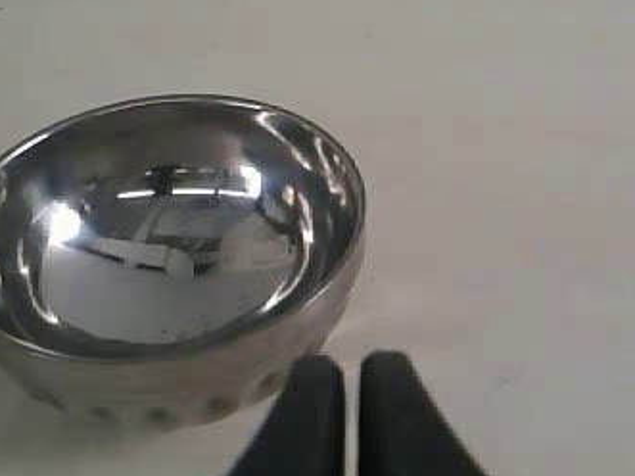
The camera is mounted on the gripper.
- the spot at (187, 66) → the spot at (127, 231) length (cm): 19
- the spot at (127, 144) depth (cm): 37
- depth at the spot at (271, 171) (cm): 35
